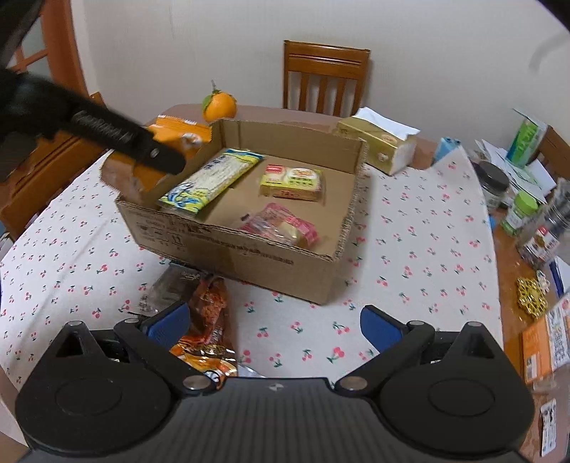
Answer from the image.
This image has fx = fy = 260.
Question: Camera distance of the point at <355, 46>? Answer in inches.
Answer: The point at <355, 46> sits about 35.4in away.

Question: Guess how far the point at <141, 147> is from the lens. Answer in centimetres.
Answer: It's 11.9cm away.

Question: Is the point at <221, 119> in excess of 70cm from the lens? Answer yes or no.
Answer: No.

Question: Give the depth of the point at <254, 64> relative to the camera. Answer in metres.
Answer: Maybe 1.108m.

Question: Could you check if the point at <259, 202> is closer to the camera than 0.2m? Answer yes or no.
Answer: No.

